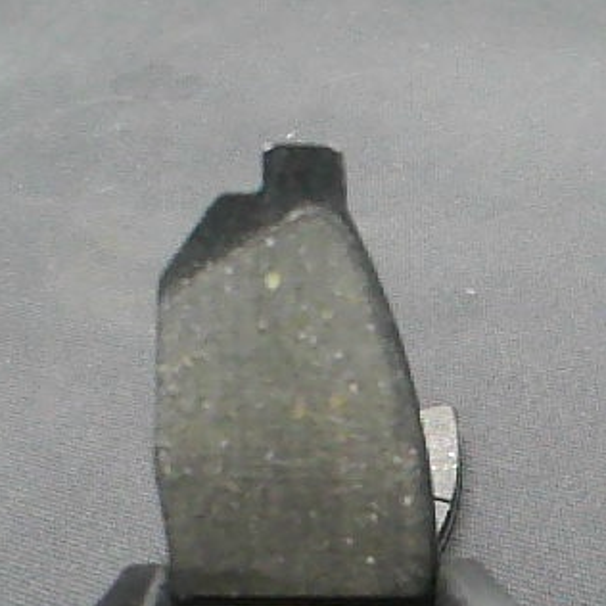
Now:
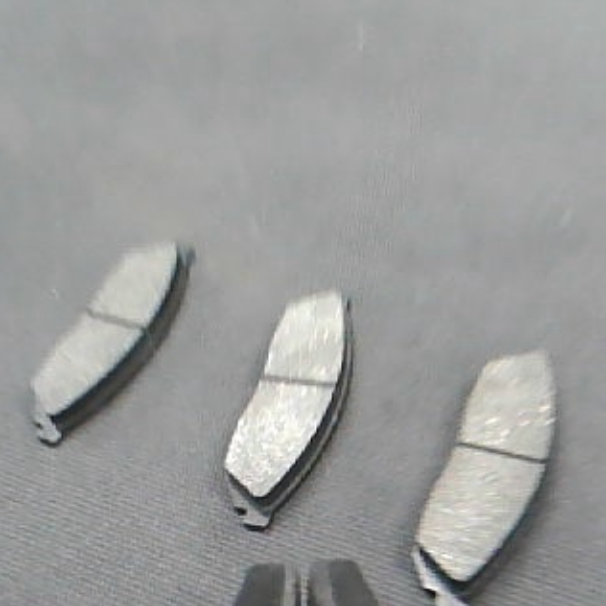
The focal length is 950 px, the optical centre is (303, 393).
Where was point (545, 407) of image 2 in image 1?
[452, 453]
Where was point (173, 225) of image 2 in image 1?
[118, 298]
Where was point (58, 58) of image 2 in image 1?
[11, 149]
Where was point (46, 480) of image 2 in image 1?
out of view
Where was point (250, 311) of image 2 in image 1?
hidden
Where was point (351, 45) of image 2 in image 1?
[282, 137]
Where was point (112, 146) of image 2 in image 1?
[61, 228]
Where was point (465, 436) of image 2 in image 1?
hidden
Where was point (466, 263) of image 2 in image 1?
hidden
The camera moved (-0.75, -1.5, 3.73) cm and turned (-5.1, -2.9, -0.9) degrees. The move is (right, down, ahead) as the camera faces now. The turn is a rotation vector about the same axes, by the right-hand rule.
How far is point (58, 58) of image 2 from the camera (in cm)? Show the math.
In image 1: (11, 149)
Lens distortion: small
With the camera's turn undone = (11, 149) rotated by (5.1, 2.9, 0.9) degrees = (60, 56)
Disparity in x = 60 − 58 = 2 px, too small to triangulate
Depth ≈ 57.9 cm
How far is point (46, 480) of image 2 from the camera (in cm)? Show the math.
In image 1: out of view, so can't triangulate
Depth ≈ 39.3 cm
